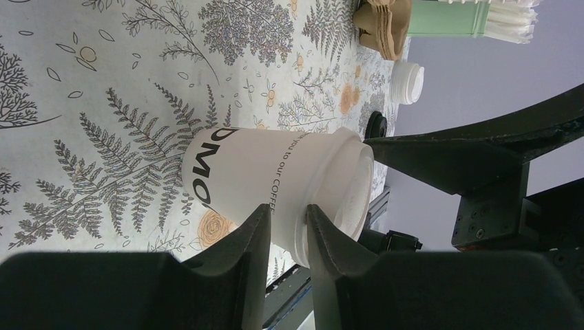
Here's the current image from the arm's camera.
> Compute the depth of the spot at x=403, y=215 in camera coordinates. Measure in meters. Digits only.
0.896
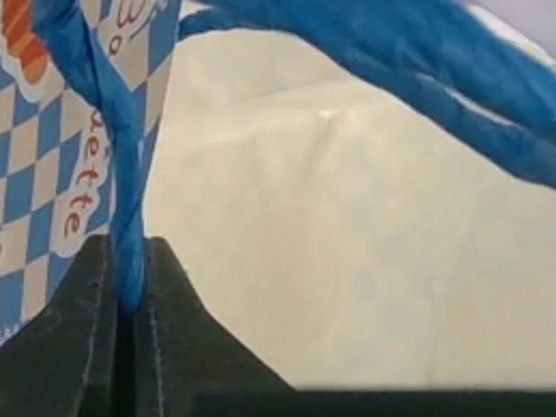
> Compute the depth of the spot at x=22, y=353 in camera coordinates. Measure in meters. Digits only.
0.092
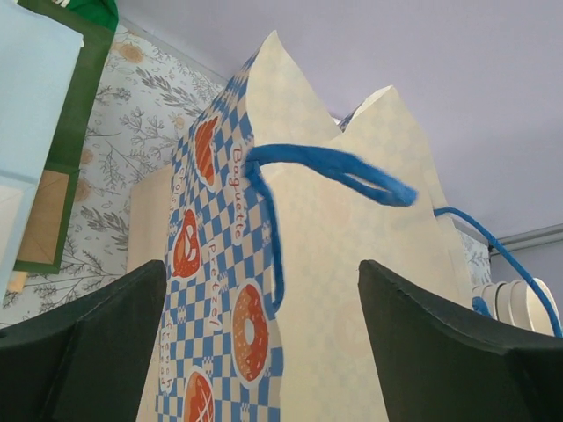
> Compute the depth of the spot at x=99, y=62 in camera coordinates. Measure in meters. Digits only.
0.391
